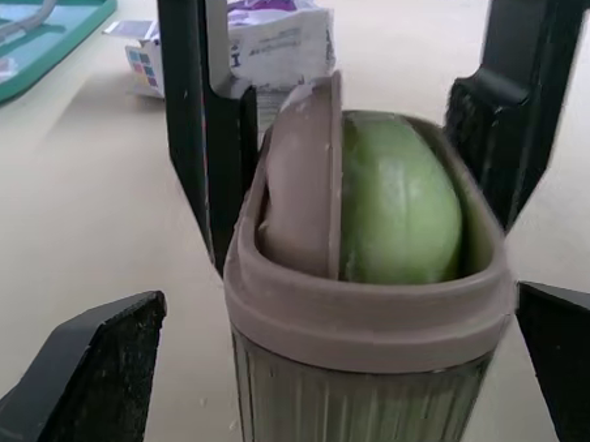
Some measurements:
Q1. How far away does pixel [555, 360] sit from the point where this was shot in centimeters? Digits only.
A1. 8.2

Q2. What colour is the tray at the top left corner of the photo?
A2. The tray is teal green.

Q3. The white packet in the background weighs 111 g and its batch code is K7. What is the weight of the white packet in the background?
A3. The white packet weighs 111 g.

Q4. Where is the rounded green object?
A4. Inside the small bin

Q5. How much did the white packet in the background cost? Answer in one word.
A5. Unknown

